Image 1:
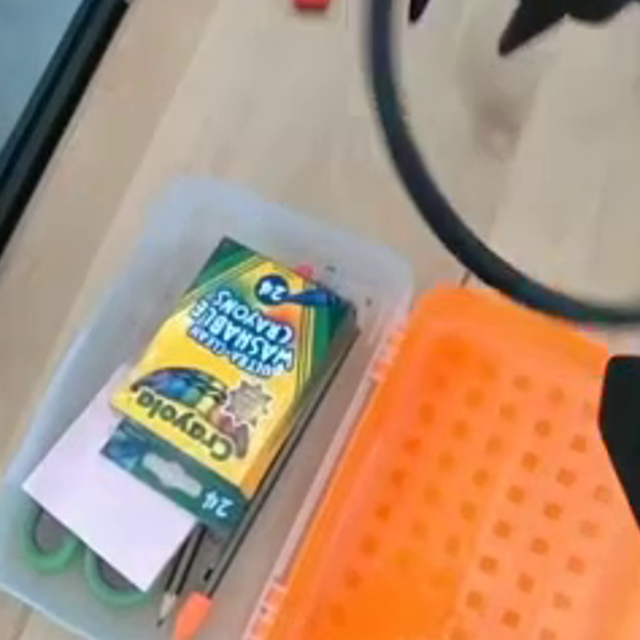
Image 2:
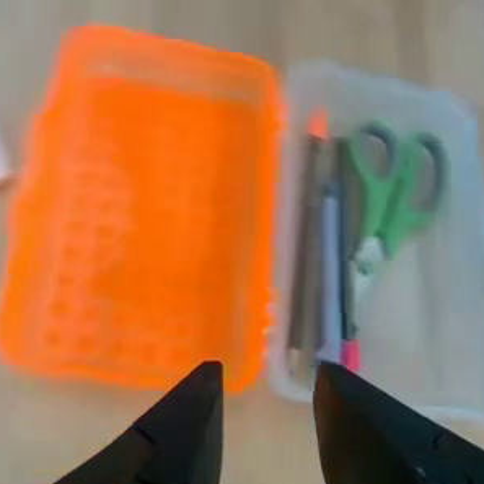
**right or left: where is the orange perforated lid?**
Left.

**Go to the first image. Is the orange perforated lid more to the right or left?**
Right.

